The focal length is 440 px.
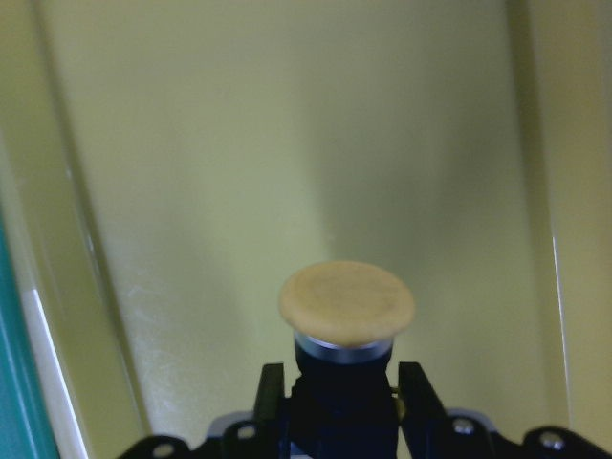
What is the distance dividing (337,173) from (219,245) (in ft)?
0.21

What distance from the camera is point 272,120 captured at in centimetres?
20.0

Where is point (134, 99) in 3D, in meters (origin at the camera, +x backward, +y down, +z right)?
(-0.194, -0.057, -0.076)

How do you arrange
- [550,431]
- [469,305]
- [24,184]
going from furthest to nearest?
1. [469,305]
2. [24,184]
3. [550,431]

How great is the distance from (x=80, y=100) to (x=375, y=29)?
0.436ft

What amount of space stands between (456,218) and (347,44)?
0.10 metres

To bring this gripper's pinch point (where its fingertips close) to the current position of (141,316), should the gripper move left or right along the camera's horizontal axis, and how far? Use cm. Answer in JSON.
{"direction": "left", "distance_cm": 8.9}

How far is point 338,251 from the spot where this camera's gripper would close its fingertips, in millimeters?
69

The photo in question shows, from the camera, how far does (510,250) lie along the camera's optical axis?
21.7 centimetres

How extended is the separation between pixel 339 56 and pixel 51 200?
137 millimetres

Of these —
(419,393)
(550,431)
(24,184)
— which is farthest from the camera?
(24,184)

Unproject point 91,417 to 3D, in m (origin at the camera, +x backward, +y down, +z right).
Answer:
(-0.187, 0.079, -0.091)

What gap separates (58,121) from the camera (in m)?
0.19

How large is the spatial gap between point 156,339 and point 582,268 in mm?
204

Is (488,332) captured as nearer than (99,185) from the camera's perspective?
No

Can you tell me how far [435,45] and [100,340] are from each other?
0.20m

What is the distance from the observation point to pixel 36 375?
0.586ft

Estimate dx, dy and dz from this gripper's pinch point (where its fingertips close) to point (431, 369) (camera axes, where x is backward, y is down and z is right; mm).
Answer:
(-62, 12, 50)

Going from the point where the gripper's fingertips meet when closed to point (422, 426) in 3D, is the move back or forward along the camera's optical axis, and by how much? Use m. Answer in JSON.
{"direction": "back", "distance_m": 0.049}

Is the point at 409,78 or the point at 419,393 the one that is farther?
the point at 409,78

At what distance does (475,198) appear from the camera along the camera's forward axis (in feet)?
0.70

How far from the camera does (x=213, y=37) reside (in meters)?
0.19

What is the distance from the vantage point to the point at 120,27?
0.19 meters

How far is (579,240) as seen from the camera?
8.21 inches

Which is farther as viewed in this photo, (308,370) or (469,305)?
(469,305)

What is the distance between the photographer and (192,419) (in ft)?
0.71

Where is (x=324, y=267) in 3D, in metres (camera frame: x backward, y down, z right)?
(-0.149, 0.013, 0.006)
